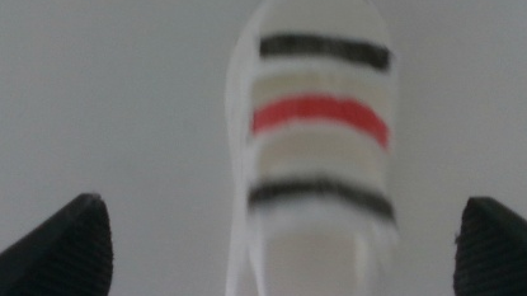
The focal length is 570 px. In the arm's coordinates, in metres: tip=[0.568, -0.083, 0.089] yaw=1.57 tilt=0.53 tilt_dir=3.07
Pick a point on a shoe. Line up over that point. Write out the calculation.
Shoe: at (318, 140)
Where the gripper would land: (268, 226)
Error right in the image ≈ 0.015 m
Error up in the image ≈ 0.024 m
Image right, in the arm's axes = (cos(yaw), sin(yaw)) = (cos(1.57), sin(1.57)) = (0.001, 1.000)
Image up, in the arm's axes = (-sin(yaw), cos(yaw)) = (-1.000, 0.001)
Move = error right * image right + error up * image up = 0.015 * (0.001, 1.000) + 0.024 * (-1.000, 0.001) = (-0.024, 0.015) m
Goal = tip + move = (0.568, -0.083) + (-0.024, 0.015) = (0.544, -0.068) m
Length of the move = sqrt((-0.024)^2 + 0.015^2) = 0.028 m
Lined up already (within 0.02 m)? 0.028 >= 0.02, so no
